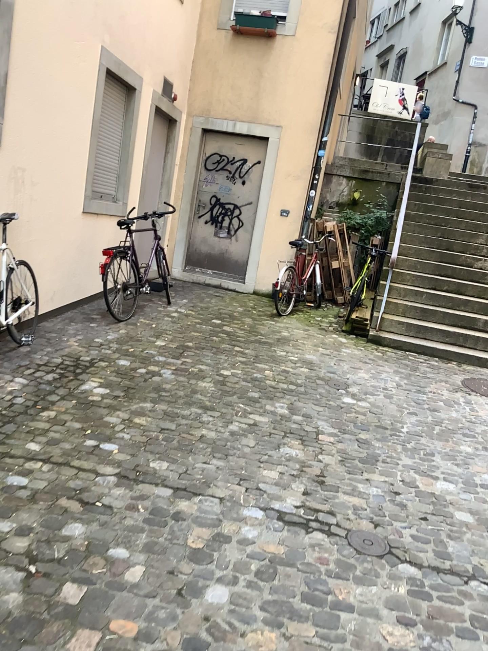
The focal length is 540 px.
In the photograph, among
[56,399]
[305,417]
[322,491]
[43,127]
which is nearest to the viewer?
[322,491]

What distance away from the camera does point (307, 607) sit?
6.70ft

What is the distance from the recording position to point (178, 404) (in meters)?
3.75

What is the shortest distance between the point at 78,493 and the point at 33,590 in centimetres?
61

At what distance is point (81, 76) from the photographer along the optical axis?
477 centimetres

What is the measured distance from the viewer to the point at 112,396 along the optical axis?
12.1 ft

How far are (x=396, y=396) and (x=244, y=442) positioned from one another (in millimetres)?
1726

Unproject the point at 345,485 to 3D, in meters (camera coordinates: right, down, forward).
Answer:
(0.56, 0.91, 2.94)

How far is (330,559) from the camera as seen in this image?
7.62 feet

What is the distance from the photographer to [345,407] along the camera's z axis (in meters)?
4.12

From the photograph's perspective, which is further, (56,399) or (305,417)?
(305,417)

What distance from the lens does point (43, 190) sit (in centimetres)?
454

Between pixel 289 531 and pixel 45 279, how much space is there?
3407 millimetres

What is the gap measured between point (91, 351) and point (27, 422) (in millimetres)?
1366

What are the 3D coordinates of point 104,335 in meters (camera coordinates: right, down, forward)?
(-1.26, 0.16, 4.93)

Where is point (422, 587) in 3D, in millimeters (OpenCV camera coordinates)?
(735, 1106, 2227)

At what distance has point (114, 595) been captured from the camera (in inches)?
78.2

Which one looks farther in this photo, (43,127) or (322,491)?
(43,127)

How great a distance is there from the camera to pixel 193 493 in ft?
8.77

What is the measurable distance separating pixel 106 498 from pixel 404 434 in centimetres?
212

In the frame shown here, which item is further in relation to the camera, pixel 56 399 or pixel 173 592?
pixel 56 399

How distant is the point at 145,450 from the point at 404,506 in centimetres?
143

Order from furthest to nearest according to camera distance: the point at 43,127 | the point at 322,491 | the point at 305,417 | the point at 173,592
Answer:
the point at 43,127, the point at 305,417, the point at 322,491, the point at 173,592
